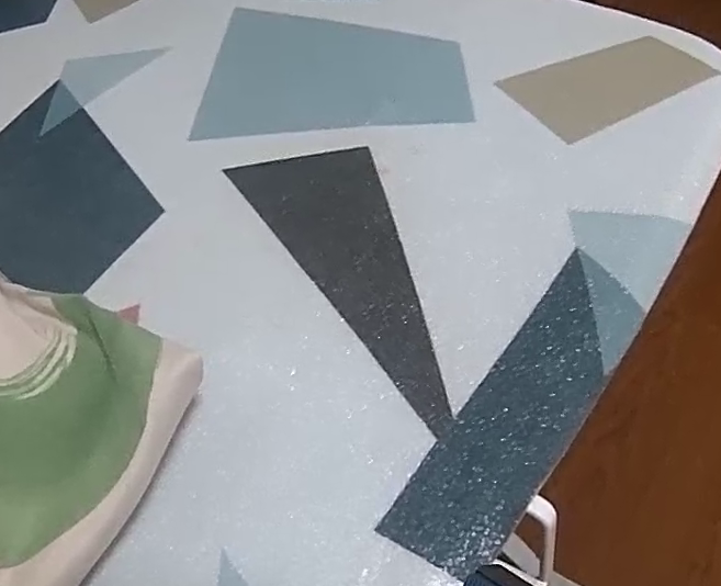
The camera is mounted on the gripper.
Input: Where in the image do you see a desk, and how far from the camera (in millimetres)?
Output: (347, 315), 274mm
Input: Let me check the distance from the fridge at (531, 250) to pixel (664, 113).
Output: No fridge visible
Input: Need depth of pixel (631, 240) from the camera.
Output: 273mm
